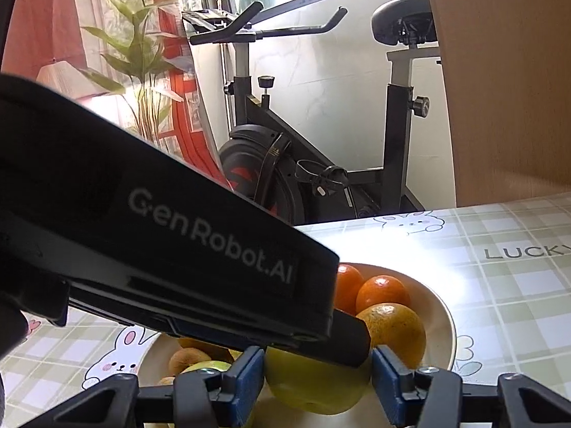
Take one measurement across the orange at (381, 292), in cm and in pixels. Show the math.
Physical span ≈ 3.1 cm
Endpoints: (357, 295), (406, 289)
Apparent span = √((406 - 357)² + (295 - 289)²) = 49 px
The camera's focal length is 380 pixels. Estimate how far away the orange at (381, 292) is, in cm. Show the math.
Depth = focal length · physical span / apparent span = 380 · 3.1 / 49 = 24.0 cm
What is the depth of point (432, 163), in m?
1.179
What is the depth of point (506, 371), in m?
0.189
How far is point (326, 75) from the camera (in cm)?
126.9
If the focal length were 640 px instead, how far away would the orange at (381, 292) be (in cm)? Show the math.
Depth = focal length · physical span / apparent span = 640 · 3.1 / 49 = 40.5 cm
